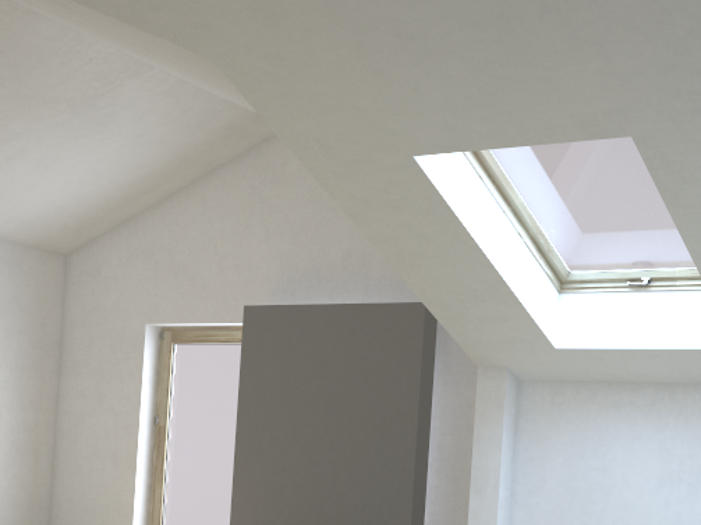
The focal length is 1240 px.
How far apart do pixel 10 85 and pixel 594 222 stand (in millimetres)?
4158

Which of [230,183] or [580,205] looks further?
[230,183]

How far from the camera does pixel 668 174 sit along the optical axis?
5.40 meters

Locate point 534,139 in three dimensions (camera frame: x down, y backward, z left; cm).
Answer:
(-52, -545, -79)

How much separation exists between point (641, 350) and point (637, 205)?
93cm

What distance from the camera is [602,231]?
21.8 ft

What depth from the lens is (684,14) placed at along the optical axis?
4.56m

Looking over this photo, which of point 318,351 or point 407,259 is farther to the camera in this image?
point 318,351

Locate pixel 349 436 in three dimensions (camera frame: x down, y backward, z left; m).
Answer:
(1.25, -8.87, 0.01)

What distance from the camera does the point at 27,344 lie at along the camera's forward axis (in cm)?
1073

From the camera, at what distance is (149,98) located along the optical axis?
9156 millimetres

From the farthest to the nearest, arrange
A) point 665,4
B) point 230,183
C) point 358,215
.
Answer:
point 230,183 > point 358,215 > point 665,4

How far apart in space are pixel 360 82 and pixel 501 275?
1.56m

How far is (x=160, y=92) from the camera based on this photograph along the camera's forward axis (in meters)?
9.12

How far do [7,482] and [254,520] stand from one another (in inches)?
98.8

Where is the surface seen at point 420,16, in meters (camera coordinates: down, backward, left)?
(-0.93, -4.97, -0.27)

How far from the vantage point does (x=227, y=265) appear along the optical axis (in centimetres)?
1017

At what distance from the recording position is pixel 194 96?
366 inches

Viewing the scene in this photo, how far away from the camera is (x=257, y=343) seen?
9476 mm

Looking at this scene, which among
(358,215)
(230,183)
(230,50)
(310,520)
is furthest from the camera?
(230,183)

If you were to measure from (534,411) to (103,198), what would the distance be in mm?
4455

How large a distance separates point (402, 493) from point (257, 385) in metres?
1.53

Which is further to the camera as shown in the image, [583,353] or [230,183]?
[230,183]
